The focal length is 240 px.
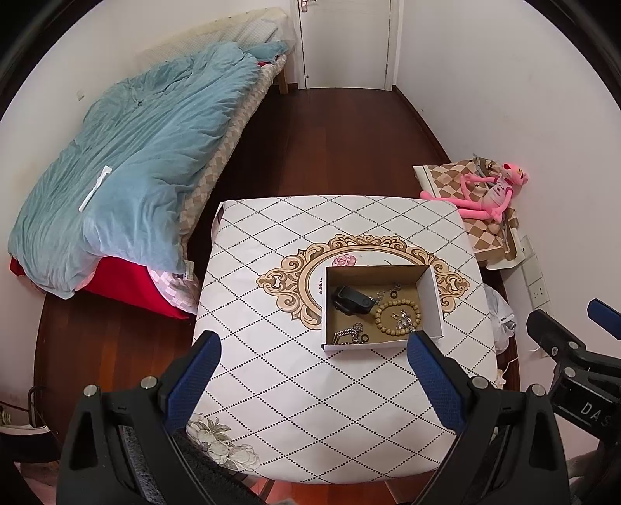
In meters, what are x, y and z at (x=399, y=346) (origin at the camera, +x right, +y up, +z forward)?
(0.138, -0.131, 0.347)

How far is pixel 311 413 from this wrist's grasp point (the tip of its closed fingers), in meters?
0.274

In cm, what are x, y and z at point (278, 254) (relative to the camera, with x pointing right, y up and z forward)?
(-6.6, 1.9, 46.0)

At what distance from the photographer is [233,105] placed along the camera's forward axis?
71.1 cm

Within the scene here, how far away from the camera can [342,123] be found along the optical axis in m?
1.488

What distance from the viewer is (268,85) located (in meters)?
1.106

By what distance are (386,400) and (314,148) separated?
1.370m

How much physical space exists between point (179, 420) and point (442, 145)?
5.403 feet

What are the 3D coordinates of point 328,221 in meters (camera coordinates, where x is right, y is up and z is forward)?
(0.033, 0.089, 0.493)

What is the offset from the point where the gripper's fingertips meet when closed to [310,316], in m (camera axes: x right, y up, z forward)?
(-0.004, -0.053, 0.269)

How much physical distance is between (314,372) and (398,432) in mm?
176

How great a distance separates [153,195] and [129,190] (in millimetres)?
63

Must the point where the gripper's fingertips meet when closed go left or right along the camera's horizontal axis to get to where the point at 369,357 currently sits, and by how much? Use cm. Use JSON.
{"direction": "right", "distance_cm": 9.2}

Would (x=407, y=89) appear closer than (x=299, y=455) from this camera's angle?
No

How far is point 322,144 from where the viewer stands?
53.34 inches

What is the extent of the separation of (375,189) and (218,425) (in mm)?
1165

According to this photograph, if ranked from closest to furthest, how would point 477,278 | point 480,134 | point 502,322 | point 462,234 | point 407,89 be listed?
point 477,278
point 462,234
point 502,322
point 480,134
point 407,89

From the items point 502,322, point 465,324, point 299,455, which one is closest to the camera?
point 299,455

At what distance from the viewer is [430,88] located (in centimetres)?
114.2

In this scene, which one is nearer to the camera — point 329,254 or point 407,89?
point 329,254

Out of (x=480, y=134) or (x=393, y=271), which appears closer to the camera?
(x=393, y=271)

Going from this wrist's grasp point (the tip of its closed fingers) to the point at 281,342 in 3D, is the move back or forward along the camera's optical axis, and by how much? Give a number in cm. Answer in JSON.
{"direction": "forward", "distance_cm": 24.8}

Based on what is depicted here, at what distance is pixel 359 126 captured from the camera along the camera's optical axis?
57.73 inches

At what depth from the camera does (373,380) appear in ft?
1.115

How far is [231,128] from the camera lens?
2.440ft

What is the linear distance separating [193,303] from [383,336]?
0.479 m

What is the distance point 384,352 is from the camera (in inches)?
14.22
